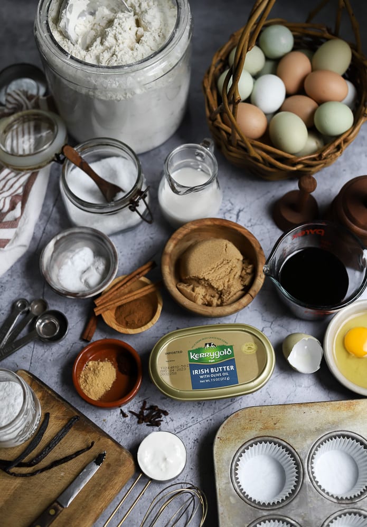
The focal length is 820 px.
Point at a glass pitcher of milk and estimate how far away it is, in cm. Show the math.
Pixel: (189, 184)
Edge pixels: (179, 226), (205, 138)
Size in pixels = √((205 - 179)² + (226 - 138)²) = 92 px
Physical size ≈ 11.0 cm
Depth = focal length × physical size / size in pixels = 820 × 11.0 / 92 = 98.0 cm
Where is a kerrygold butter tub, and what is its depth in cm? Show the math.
Pixel: (211, 361)
Edge pixels: (149, 368), (274, 356)
Size in pixels = √((274 - 149)² + (368 - 356)²) = 126 px
Physical size ≈ 14.4 cm
Depth = focal length × physical size / size in pixels = 820 × 14.4 / 126 = 93.7 cm
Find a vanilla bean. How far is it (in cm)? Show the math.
Pixel: (52, 464)
Edge pixels: (9, 475), (94, 443)
Size in pixels = √((94 - 9)² + (475 - 443)²) = 91 px
Physical size ≈ 9.9 cm
Depth = focal length × physical size / size in pixels = 820 × 9.9 / 91 = 89.2 cm
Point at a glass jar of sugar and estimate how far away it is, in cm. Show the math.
Pixel: (91, 195)
Edge pixels: (90, 140), (120, 230)
Size in pixels = √((120 - 90)² + (230 - 140)²) = 95 px
Physical size ≈ 11.5 cm
Depth = focal length × physical size / size in pixels = 820 × 11.5 / 95 = 99.3 cm
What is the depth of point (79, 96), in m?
0.939
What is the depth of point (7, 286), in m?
1.003
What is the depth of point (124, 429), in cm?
94.3
